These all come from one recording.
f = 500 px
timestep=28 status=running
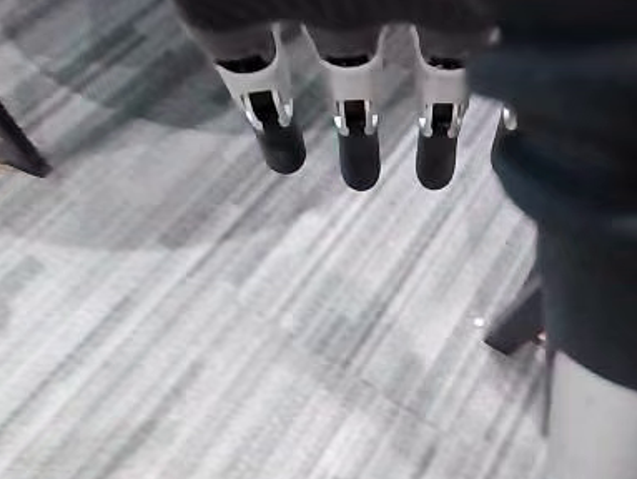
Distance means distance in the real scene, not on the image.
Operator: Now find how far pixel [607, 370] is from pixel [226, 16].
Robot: 8.3 cm
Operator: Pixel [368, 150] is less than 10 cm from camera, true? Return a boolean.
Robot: false
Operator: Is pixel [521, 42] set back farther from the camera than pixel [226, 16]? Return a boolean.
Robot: false
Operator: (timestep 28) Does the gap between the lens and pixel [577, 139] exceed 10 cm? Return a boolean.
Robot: false
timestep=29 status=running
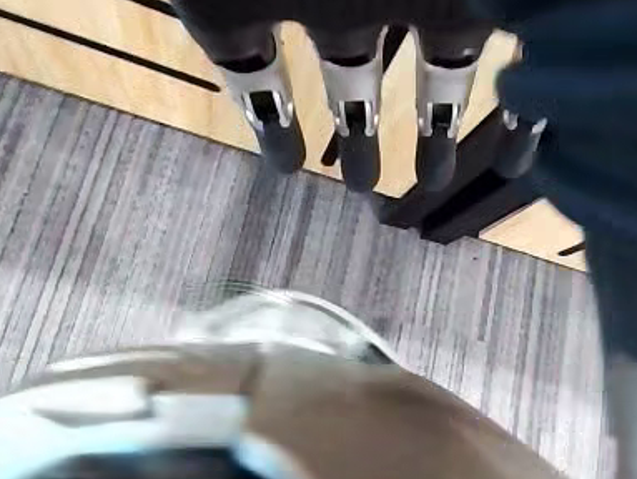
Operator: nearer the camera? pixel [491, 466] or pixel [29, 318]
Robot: pixel [491, 466]
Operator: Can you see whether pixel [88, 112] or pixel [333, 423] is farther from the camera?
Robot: pixel [88, 112]
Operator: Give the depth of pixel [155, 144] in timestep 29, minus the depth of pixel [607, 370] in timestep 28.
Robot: 78.9 cm
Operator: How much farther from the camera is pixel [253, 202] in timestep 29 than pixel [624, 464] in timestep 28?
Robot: 77.5 cm
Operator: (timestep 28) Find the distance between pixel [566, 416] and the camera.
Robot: 7.9 cm
